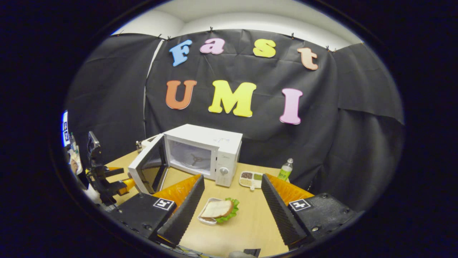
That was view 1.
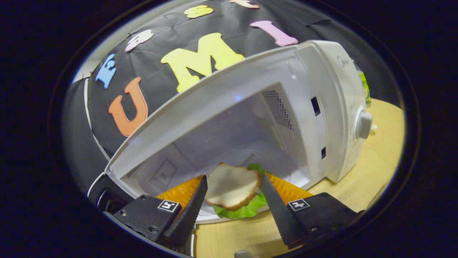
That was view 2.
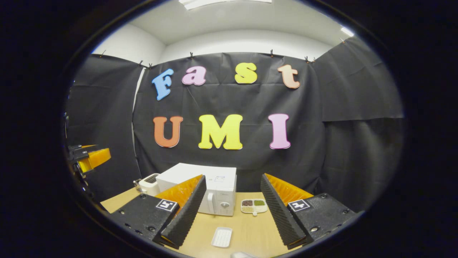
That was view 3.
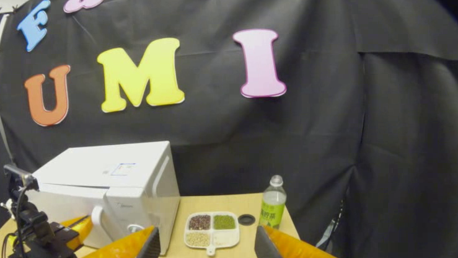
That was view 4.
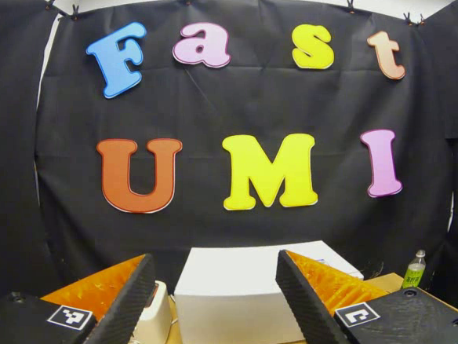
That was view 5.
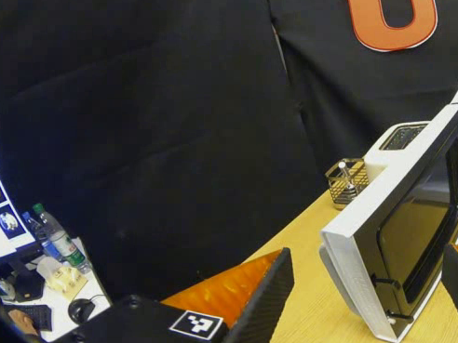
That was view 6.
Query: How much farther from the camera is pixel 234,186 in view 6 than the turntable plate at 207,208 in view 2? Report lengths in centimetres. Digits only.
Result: 74.2
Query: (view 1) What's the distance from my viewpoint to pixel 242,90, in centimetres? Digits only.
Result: 85.5
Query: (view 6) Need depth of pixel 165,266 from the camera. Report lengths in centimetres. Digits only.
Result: 95.5
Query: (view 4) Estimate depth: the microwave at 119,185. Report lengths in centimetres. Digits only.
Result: 35.9
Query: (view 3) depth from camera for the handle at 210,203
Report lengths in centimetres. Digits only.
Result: 43.3
